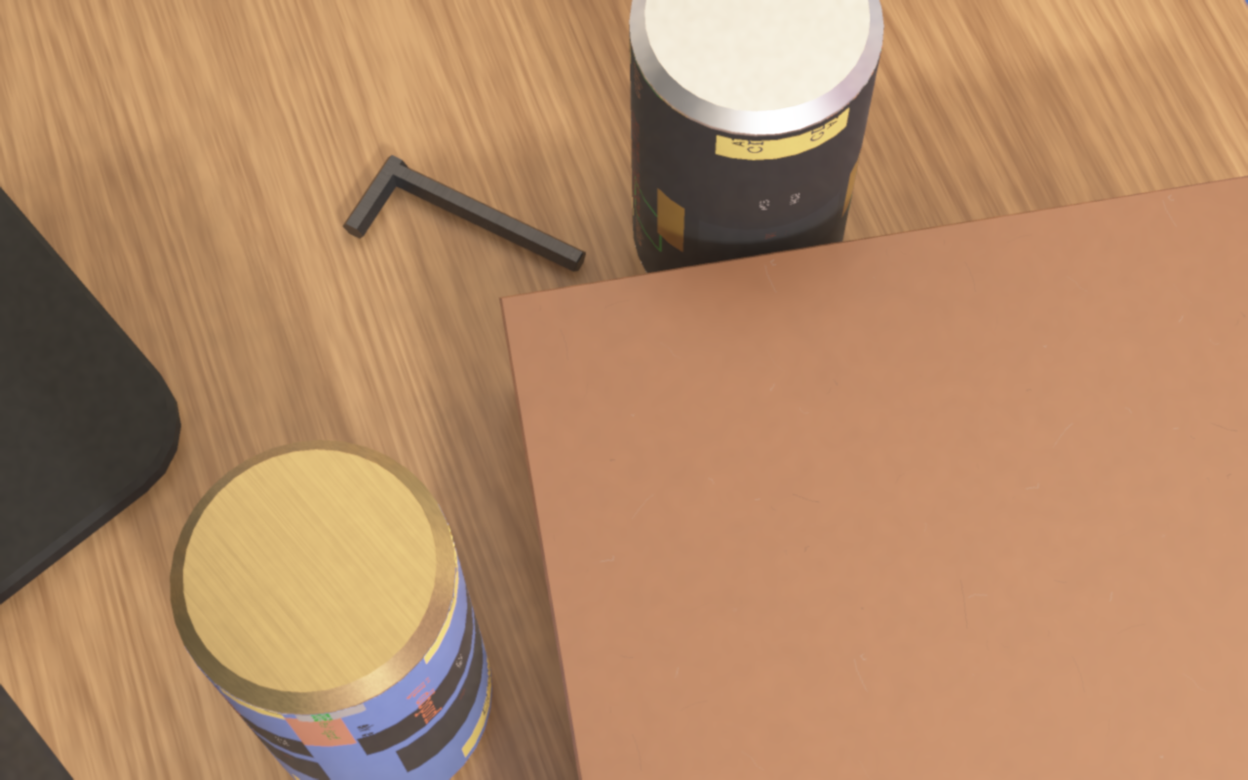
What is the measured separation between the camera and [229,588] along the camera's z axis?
44.1 centimetres

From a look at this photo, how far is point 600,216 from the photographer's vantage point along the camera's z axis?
2.015 feet

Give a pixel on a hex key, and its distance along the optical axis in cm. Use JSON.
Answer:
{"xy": [458, 207], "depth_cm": 60.9}

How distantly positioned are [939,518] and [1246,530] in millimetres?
80

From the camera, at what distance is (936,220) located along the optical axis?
61.2 centimetres

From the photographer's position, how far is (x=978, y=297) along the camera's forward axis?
532 mm

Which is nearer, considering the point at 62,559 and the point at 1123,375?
the point at 1123,375

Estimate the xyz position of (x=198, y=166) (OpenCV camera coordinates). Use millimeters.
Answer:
(-137, -72, 623)

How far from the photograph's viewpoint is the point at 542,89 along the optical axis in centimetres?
63.3

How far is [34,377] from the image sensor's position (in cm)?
58.4

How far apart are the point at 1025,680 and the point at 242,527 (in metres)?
0.199

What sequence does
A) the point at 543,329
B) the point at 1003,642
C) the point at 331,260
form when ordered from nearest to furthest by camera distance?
the point at 1003,642
the point at 543,329
the point at 331,260

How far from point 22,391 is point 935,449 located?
27.3 cm

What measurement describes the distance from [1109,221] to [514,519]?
0.629ft

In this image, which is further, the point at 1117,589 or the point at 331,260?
the point at 331,260

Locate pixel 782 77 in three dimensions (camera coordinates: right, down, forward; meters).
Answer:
(0.040, -0.079, 0.492)

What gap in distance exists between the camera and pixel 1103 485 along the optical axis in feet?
1.674

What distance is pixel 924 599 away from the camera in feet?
1.636
